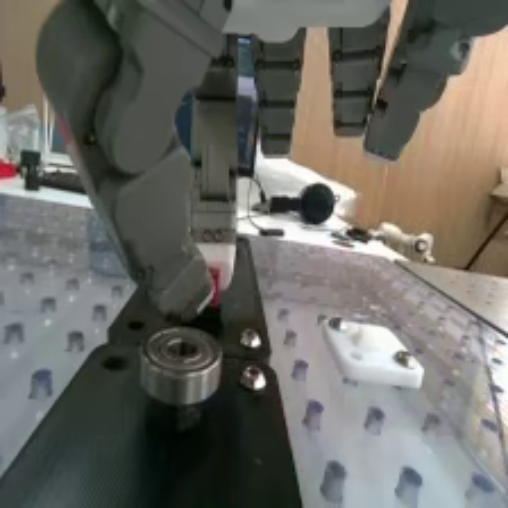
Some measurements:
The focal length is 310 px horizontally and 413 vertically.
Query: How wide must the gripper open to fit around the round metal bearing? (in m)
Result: 0.022 meters
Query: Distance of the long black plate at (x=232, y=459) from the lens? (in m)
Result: 0.082 meters
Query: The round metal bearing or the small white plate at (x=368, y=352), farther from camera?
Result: The small white plate
